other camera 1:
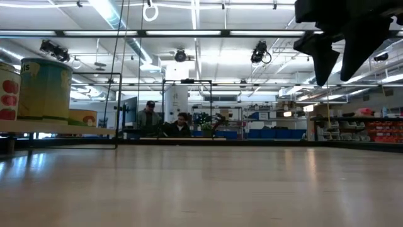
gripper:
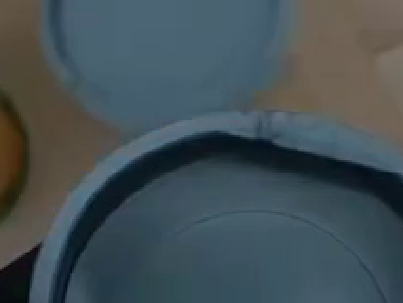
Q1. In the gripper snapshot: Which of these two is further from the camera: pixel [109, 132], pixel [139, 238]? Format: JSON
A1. {"answer": "pixel [109, 132]"}

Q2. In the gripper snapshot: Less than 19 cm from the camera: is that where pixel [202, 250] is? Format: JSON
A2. {"answer": true}

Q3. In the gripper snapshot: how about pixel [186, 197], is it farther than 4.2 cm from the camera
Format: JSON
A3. {"answer": true}

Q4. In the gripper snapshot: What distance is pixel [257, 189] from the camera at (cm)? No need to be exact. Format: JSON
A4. {"answer_cm": 9}

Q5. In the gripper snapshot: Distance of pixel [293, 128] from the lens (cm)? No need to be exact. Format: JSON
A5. {"answer_cm": 8}

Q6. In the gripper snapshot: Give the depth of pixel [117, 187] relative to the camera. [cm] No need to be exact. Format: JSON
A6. {"answer_cm": 8}

